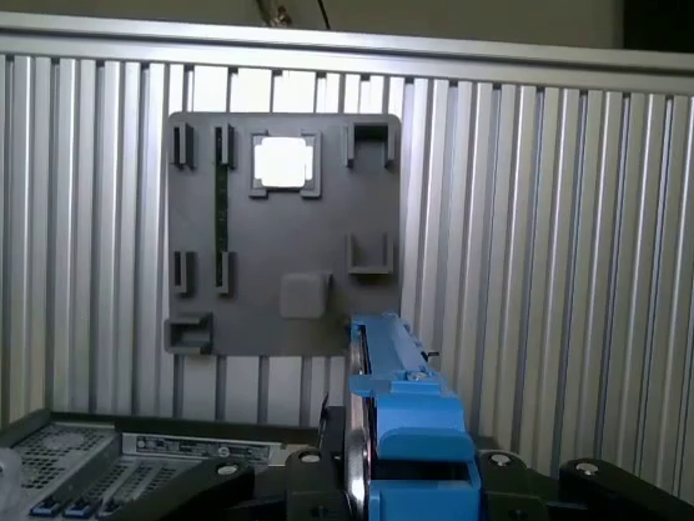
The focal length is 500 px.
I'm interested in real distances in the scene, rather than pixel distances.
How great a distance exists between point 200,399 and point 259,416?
0.183 feet

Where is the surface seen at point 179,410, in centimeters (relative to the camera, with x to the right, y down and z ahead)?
(-15.3, 13.7, 44.6)

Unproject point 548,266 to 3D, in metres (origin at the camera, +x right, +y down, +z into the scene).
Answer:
(0.186, 0.006, 0.454)

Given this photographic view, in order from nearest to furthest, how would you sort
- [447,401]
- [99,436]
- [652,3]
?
[447,401] → [99,436] → [652,3]

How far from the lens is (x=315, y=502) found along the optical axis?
0.092 metres

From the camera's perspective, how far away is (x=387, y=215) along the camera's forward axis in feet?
1.450

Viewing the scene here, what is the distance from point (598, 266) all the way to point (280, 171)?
0.301 m

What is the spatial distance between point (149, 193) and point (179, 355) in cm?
15.0

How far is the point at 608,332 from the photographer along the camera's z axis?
1.490 ft

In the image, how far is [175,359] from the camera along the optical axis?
44.7 cm

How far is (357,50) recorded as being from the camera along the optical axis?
0.449 m

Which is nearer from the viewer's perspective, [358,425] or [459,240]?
[358,425]

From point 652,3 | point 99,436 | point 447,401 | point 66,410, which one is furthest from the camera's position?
point 652,3

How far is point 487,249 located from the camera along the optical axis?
453 millimetres

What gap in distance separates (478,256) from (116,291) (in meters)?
0.330

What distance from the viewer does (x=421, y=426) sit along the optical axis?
0.357ft

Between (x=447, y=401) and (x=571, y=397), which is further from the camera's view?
(x=571, y=397)

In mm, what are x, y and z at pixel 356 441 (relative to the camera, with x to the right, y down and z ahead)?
(2, 44, 119)

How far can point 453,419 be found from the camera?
0.111m

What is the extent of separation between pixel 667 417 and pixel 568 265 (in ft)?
0.574

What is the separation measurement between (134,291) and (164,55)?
21.3 cm

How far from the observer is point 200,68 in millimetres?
444
